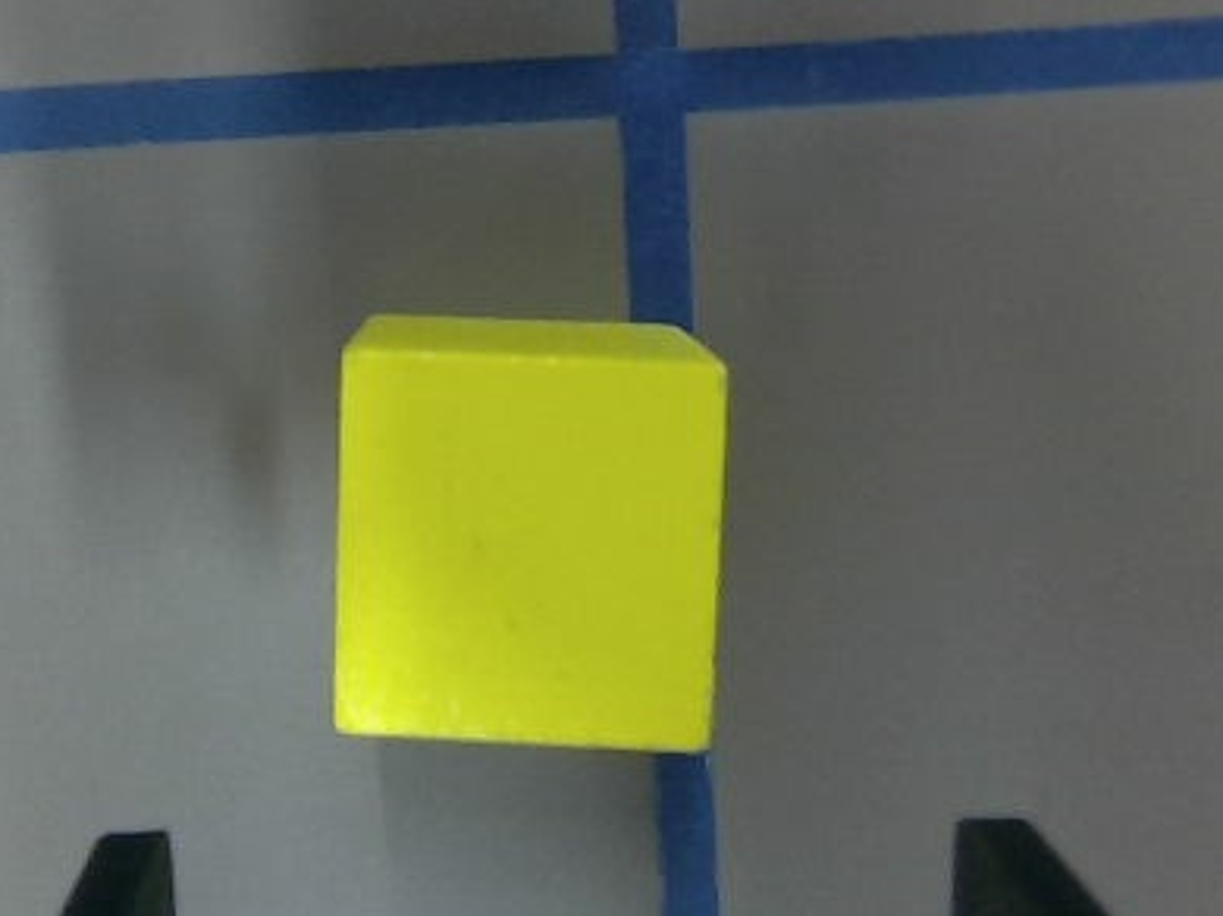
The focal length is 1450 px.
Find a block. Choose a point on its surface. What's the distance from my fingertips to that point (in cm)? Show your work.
Where the fingertips would meet: at (557, 875), depth ≈ 16.0 cm
Block: at (531, 465), depth ≈ 18.5 cm
Ahead = object depth - fingertip depth = 18.5 - 16.0 = 2.5 cm
Right of the fingertips ≈ -0.1 cm
Down from the fingertips ≈ -4.3 cm
Distance = √(ahead² + right² + down²) = √(2.5² + (-0.1)² + (-4.3)²) = 5.0 cm
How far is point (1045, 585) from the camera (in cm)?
23.6
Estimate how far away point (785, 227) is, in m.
0.23
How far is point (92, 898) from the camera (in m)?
0.13
